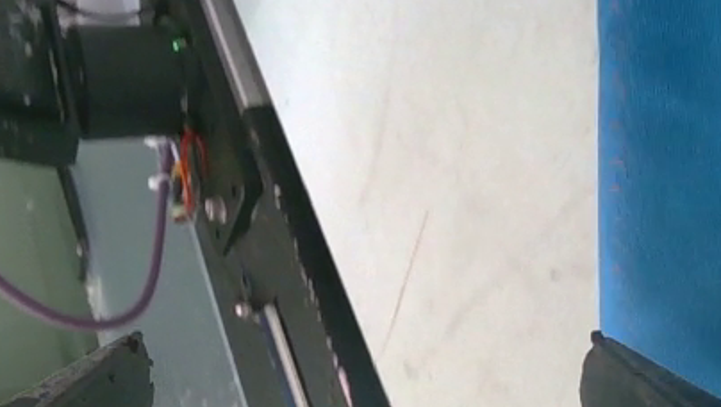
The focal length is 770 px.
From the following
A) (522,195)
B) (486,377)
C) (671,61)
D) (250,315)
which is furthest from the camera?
(250,315)

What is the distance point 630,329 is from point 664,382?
56mm

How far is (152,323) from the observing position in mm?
620

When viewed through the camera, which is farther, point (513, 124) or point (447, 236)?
point (447, 236)

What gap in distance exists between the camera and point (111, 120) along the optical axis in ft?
1.329

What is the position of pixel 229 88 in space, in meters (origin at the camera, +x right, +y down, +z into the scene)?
(-0.066, -0.057, 0.392)

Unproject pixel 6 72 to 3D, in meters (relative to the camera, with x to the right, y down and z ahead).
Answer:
(-0.163, -0.060, 0.360)

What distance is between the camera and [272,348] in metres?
0.385

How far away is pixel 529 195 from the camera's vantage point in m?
0.211

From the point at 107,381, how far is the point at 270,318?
0.266 meters

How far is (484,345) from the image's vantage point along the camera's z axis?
0.234 meters

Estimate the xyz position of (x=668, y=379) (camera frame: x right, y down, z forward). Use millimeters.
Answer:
(47, 27, 115)

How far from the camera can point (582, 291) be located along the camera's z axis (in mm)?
195

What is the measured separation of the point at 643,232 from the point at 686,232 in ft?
0.036

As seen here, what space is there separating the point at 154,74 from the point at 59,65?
4.7 centimetres

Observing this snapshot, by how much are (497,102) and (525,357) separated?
73mm

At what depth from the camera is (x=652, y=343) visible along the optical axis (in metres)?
0.164

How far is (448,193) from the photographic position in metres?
0.244

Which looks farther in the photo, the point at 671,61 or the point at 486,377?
the point at 486,377

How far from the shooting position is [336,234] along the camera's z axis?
0.318 metres

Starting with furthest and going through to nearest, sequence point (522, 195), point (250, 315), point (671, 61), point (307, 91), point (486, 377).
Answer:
point (250, 315) > point (307, 91) > point (486, 377) > point (522, 195) > point (671, 61)

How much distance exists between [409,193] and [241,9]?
0.552ft

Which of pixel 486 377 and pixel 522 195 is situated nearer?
pixel 522 195
